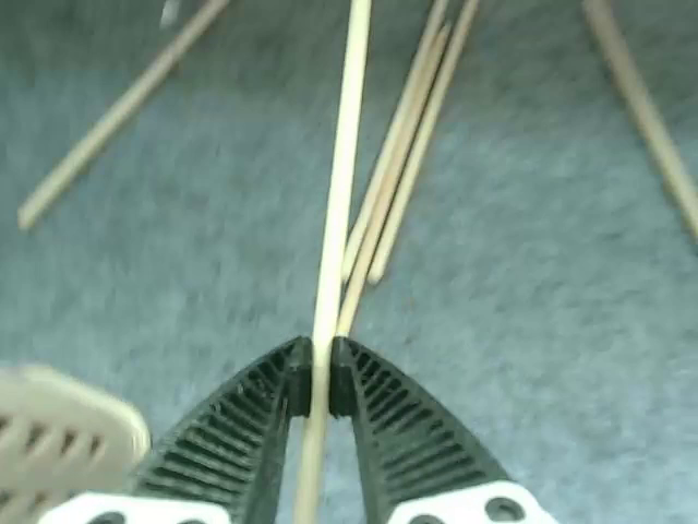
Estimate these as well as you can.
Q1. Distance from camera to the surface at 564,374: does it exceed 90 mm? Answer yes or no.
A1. Yes.

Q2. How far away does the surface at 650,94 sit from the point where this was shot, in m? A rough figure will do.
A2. 0.26 m.

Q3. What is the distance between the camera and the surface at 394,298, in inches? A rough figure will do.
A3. 9 in.

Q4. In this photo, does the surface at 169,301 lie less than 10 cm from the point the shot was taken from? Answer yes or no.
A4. No.

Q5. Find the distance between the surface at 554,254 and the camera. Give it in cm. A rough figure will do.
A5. 23 cm.

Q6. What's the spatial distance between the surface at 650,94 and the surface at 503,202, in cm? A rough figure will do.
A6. 10 cm.

